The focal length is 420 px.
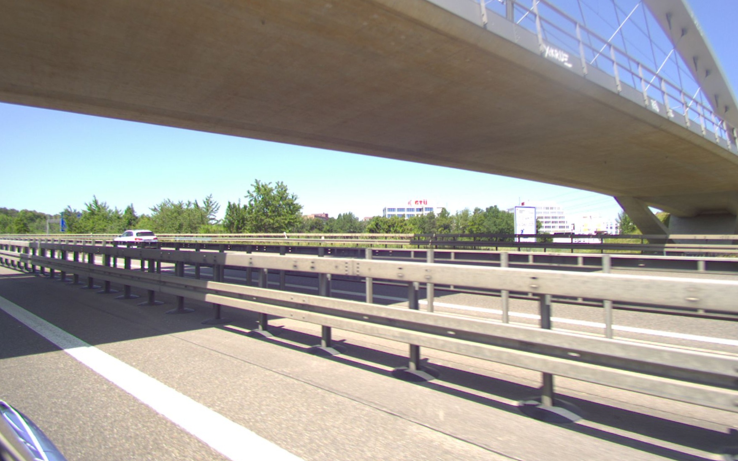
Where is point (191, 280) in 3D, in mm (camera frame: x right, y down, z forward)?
(-5643, 1564, 13346)

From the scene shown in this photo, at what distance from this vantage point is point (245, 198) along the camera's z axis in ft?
141

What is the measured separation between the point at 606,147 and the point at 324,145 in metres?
13.2

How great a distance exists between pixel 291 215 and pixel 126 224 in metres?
37.6

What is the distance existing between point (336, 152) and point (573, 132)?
1032 centimetres

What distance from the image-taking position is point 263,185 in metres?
42.1

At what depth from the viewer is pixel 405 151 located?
2046 cm

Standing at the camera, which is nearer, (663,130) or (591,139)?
(663,130)

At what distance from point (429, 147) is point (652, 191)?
26.7 m

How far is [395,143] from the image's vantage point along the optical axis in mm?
18833

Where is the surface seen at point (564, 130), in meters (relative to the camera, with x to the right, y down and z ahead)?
(7.74, -3.86, 16.72)

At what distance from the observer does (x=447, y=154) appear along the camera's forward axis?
2130 cm

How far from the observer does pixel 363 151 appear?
20.2m

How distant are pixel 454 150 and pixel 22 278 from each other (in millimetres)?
17881

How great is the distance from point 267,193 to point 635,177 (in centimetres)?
3075

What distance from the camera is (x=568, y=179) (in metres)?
30.4

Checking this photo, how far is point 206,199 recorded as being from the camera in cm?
5277

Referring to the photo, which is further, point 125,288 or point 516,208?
point 516,208

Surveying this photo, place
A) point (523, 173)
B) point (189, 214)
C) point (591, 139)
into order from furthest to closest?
point (189, 214) > point (523, 173) > point (591, 139)

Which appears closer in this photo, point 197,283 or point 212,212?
point 197,283

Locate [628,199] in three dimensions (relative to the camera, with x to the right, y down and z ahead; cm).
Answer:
(2377, -282, 3888)

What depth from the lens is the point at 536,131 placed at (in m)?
17.1

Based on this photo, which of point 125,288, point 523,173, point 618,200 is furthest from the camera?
point 618,200
